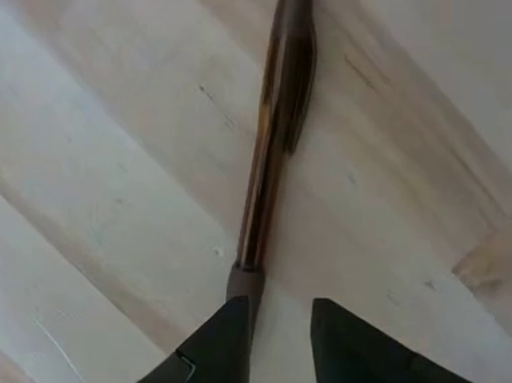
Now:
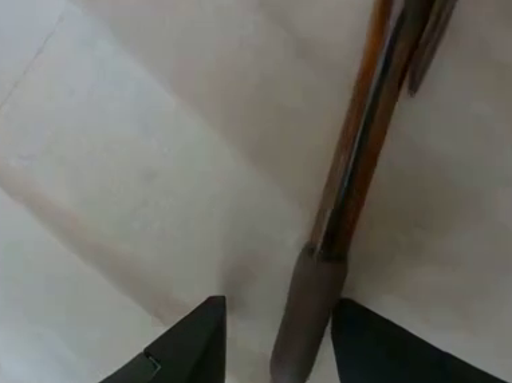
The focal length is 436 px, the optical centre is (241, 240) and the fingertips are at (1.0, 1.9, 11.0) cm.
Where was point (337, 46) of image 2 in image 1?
[252, 119]
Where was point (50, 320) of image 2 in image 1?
[44, 312]
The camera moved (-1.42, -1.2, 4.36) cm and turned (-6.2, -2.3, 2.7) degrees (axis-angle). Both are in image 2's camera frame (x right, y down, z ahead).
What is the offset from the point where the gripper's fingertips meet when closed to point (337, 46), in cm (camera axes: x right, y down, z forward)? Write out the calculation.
Match in image 1: (252, 119)
Lens distortion: small
Corrected for the turn = (252, 119) rotated by (6.2, 2.3, -2.7) degrees = (263, 65)
Parallax in x = 263 - 337 = -74 px
Pixels from centre = 263 - 241 = 22 px
Depth = (focal length * move right - pixels from centre * move ahead) / parallax = (436 * (-1.42) - 22 * 4.36) / (-74) = (-619.12 - 95.92) / (-74) = -715.04 / (-74) = 9.7 cm
Right of the camera = (x - centre x) * depth / focal length = (337 - 241) * 9.7 / 436 = 2.1 cm
Down from the camera = (y - centre y) * depth / focal length = (46 - 240) * 9.7 / 436 = -4.3 cm
Offset = (right, down, depth) - fingertips = (2.1, -4.3, 9.7) - (1.0, 1.9, 11.0) = (1.1, -6.2, -1.3) cm
If I closed now, would that point be between the fingertips? no
